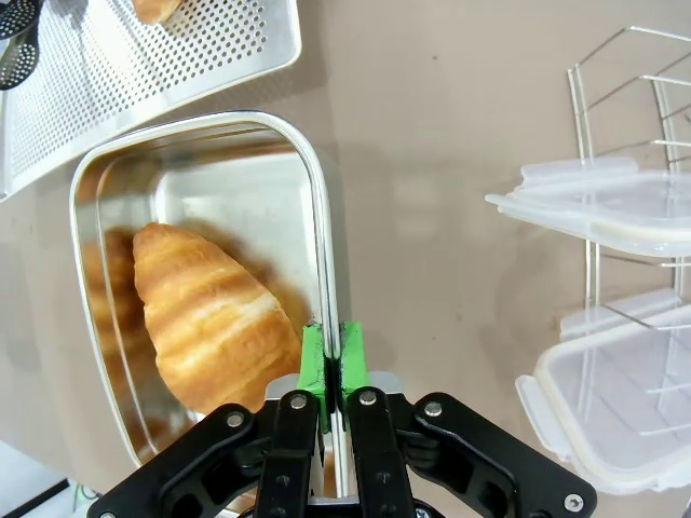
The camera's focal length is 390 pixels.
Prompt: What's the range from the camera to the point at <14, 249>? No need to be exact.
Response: ~17 inches

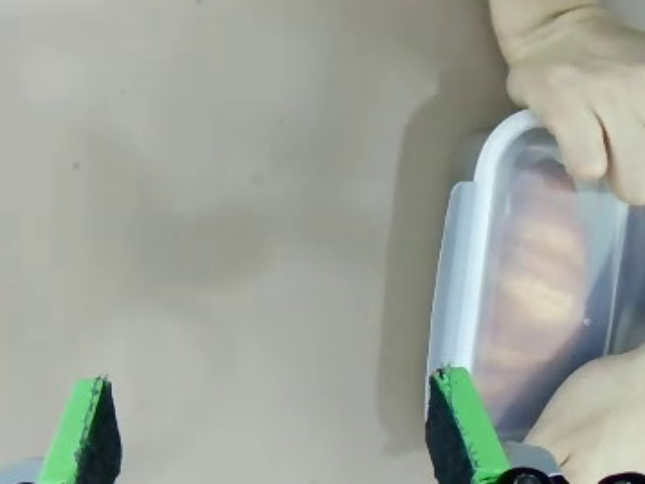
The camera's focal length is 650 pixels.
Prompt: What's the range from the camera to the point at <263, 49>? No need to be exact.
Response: ~11 inches

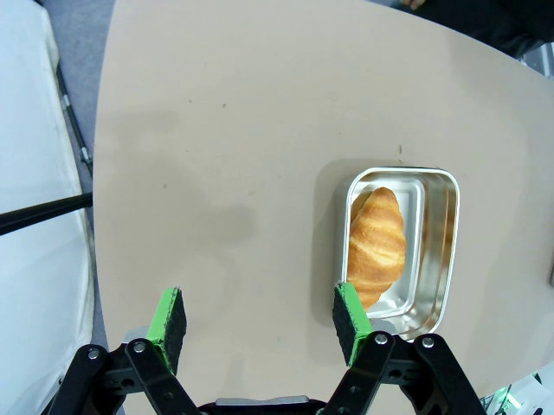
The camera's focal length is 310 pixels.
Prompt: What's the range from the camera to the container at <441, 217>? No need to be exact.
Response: ~12 inches

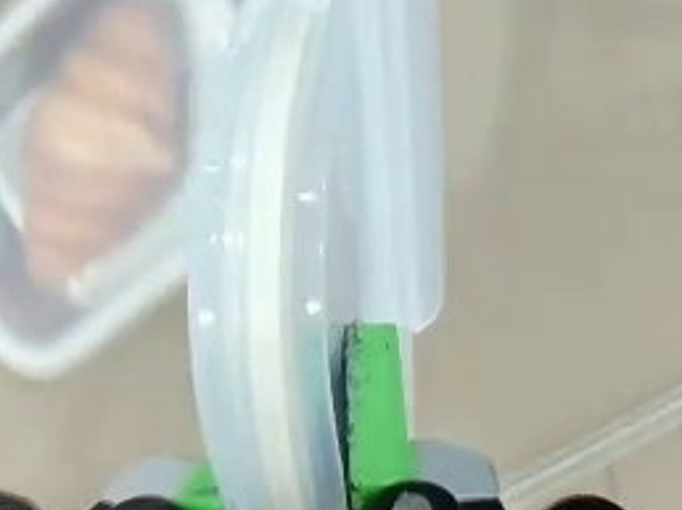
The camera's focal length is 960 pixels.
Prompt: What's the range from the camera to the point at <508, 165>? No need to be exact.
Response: ~16 inches

